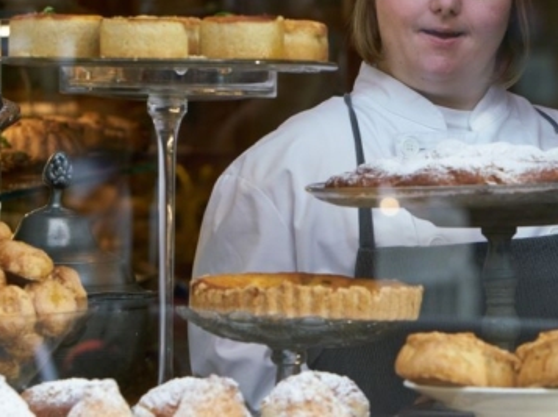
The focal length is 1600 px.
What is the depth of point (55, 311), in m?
2.139
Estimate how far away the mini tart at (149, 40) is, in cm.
222.5
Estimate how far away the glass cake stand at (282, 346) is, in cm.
199.2
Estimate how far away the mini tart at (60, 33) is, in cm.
227.9
